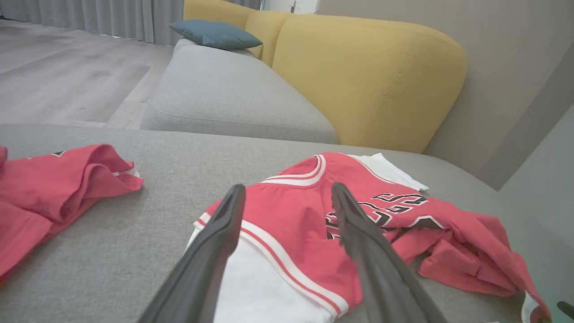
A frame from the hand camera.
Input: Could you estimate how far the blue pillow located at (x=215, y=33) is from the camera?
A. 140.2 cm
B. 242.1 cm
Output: A
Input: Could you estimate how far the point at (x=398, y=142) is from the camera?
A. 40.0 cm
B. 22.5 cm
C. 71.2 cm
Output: C
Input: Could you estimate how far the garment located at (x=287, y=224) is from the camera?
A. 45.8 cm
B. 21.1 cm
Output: B
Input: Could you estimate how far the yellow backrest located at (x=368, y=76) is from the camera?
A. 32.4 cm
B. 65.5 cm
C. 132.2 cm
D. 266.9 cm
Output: B
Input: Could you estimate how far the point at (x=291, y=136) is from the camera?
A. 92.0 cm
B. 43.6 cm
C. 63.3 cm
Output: C
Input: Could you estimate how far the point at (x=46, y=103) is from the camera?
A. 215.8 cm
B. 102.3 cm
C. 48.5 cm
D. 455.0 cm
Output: B
